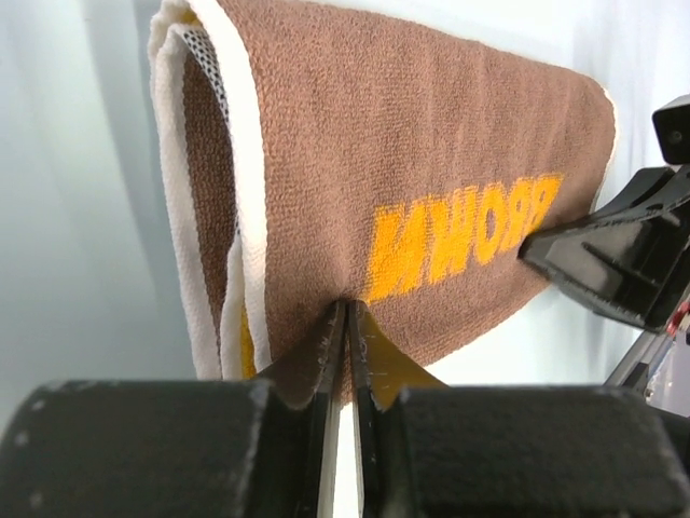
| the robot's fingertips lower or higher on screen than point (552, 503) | higher |
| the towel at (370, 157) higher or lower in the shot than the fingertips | higher |
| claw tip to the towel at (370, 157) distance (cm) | 5.2 |
